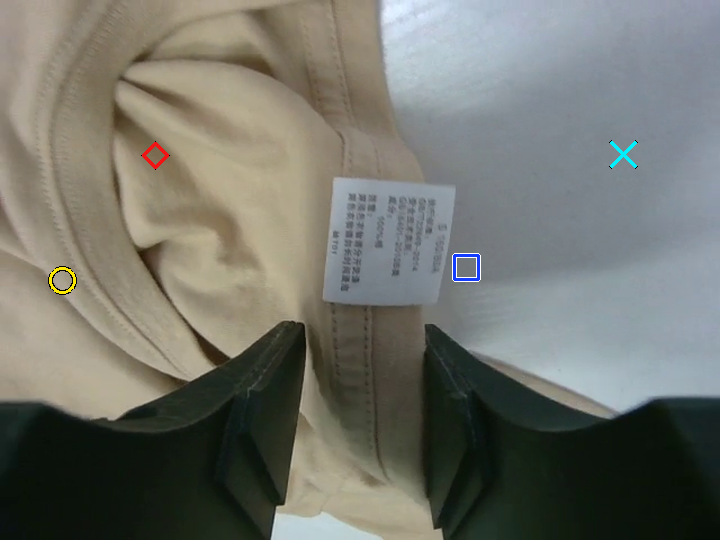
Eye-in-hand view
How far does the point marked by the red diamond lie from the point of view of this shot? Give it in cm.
15.1
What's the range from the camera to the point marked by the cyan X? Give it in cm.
12.9
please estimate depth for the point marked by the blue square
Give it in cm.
16.1
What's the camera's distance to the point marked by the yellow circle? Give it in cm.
15.6
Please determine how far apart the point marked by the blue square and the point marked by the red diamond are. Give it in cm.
11.6
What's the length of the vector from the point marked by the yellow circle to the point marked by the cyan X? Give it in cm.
18.9
